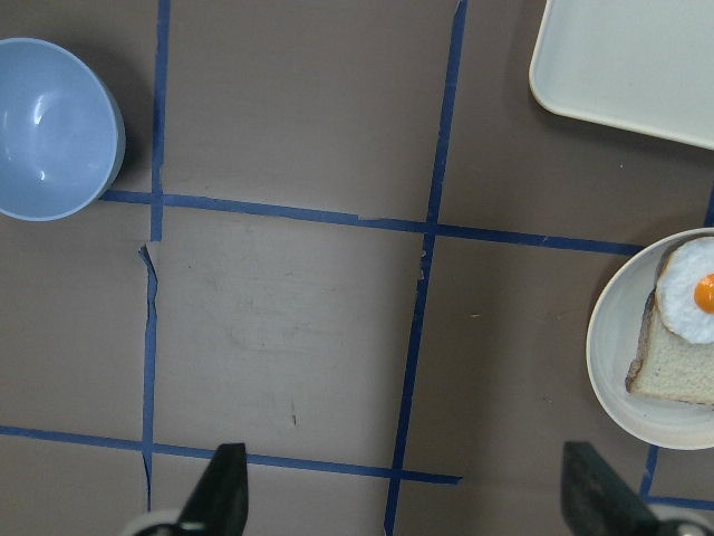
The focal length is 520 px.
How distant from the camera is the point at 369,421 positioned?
0.49 metres

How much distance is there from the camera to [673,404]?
47.6cm

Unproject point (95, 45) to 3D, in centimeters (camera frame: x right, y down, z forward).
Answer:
(-22.2, -18.5, 42.9)

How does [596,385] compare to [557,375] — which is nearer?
[596,385]

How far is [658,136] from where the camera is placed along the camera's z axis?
43.3 centimetres

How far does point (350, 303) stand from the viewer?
467 mm

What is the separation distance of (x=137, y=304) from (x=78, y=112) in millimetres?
171

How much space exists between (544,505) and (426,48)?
438mm

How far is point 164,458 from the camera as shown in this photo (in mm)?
498

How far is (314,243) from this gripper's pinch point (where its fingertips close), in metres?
0.31

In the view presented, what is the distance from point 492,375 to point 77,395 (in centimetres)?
39.1

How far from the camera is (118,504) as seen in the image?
50.9 centimetres

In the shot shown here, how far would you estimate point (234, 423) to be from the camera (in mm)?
491

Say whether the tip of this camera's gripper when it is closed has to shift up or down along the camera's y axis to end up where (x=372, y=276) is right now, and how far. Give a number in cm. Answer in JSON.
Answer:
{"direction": "up", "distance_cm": 5.0}

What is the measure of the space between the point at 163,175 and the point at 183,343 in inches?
6.00

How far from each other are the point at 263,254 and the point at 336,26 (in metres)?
0.20

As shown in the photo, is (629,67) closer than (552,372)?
Yes

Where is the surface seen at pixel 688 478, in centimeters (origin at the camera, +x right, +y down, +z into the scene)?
(31.6, 20.4, 49.6)

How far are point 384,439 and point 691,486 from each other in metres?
0.30

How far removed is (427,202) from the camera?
1.476ft

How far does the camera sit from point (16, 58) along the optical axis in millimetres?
401

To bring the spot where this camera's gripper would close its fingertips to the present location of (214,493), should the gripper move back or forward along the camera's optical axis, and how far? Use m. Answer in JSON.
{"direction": "back", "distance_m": 0.042}

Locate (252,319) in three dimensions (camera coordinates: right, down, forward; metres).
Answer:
(-0.100, 0.048, 0.471)

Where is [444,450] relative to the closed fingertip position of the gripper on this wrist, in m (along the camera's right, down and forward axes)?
(0.067, 0.117, 0.333)

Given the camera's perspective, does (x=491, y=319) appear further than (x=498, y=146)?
Yes
